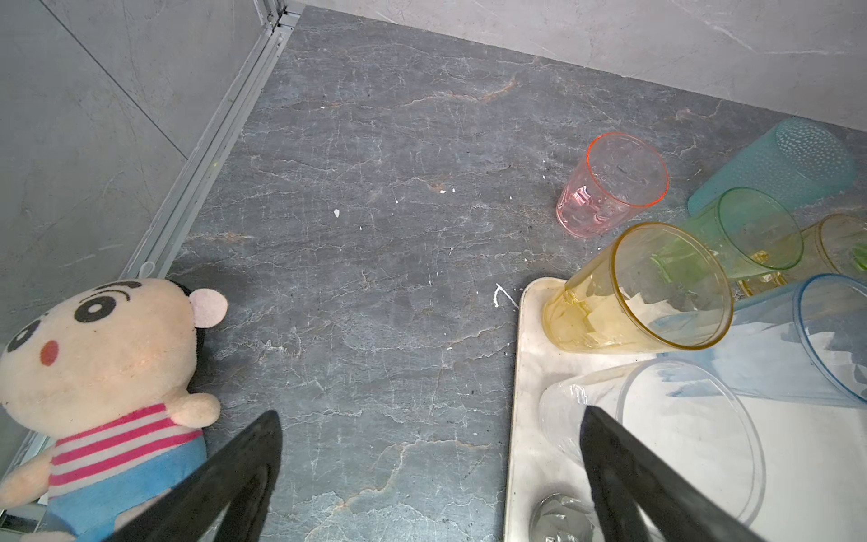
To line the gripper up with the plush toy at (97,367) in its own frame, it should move 23 cm left and 6 cm down.
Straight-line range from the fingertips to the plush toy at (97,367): 25 cm.
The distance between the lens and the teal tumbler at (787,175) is 29 cm.
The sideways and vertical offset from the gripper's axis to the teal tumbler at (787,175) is 34 cm right and 2 cm up.
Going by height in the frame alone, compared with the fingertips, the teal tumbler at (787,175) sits higher.
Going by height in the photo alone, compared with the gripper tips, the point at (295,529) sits lower.
